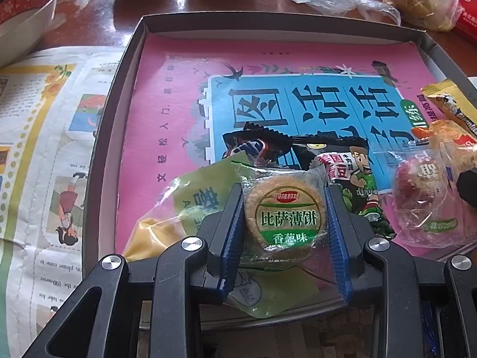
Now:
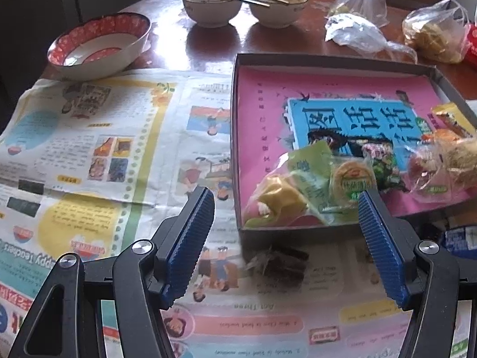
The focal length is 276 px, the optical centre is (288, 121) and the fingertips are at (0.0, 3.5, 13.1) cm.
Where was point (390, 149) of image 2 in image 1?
[364, 159]
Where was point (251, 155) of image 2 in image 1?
[140, 170]
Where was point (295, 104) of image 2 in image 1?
[219, 85]
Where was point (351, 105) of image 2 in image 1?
[306, 83]
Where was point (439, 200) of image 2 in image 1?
[445, 242]
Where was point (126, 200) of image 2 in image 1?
out of view
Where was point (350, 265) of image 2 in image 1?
[295, 353]
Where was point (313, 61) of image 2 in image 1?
[252, 21]
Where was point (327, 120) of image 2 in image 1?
[266, 108]
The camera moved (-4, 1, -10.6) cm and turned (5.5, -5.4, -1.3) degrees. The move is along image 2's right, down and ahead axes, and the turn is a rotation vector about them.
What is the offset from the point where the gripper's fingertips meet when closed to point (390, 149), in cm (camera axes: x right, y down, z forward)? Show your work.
Same point in image 1: (364, 159)
Lens distortion: small
Without the rotation = (364, 159) rotated by (-5.5, 5.4, 1.3) degrees = (393, 190)
Shift in y = 190 - 149 = 41 px
Pixels from centre = 190 - 121 = 69 px
Depth = (focal length * move down - pixels from centre * move ahead) / shift = (276 * 1 - 69 * (-10.6)) / 41 = (276 - (-731.4)) / 41 = 1007.4 / 41 = 24.6 cm
Right of the camera: about 9.6 cm
Down from the camera: about 2.7 cm
Offset = (right, down, depth) - fingertips = (9.6, 2.7, 24.6) - (0.0, 3.5, 13.1) = (9.6, -0.8, 11.5) cm
Between the fingers? no
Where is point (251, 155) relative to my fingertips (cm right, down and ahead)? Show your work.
Same point in image 1: (140, 170)
Lens distortion: too large to triangulate
Estimated depth: about 25.2 cm
Right of the camera = (x - centre x) * depth / focal length = (251 - 288) * 25.2 / 276 = -3.4 cm
Down from the camera = (y - centre y) * depth / focal length = (155 - 121) * 25.2 / 276 = 3.1 cm
Offset = (right, down, depth) - fingertips = (-3.4, 3.1, 25.2) - (0.0, 3.5, 13.1) = (-3.4, -0.4, 12.1) cm
Between the fingers? no
